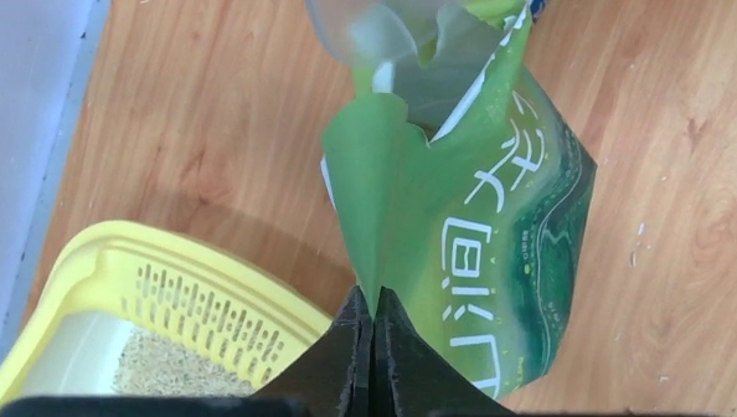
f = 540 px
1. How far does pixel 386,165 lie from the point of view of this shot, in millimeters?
Approx. 141mm.
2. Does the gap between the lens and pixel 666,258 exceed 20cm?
Yes.
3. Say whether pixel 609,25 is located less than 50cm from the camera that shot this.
Yes.
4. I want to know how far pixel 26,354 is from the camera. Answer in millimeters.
Approx. 378mm.
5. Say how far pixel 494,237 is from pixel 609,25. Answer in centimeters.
Approx. 23.3cm.
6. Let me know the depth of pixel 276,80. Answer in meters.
Approx. 0.455m.
